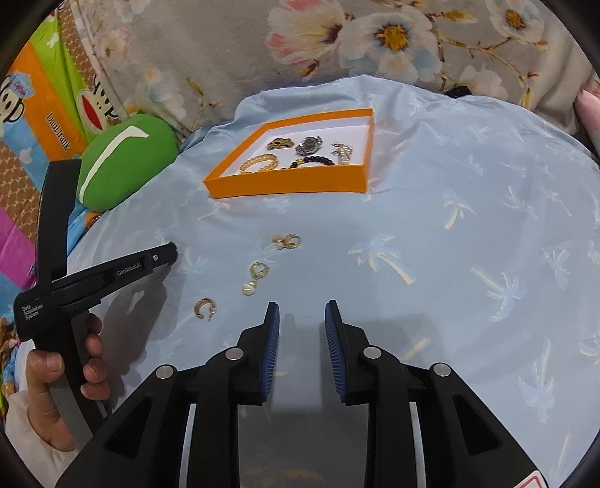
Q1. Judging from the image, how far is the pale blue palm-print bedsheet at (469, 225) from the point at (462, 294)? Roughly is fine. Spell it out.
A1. seven centimetres

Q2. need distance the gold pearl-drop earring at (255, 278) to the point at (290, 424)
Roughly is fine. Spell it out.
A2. eleven centimetres

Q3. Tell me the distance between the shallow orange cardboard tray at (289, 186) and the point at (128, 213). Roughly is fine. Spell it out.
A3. thirty-eight centimetres

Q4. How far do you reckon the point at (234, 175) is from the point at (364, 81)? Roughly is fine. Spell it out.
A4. thirty-four centimetres

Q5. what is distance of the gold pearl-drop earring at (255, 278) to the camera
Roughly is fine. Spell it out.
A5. eighteen centimetres

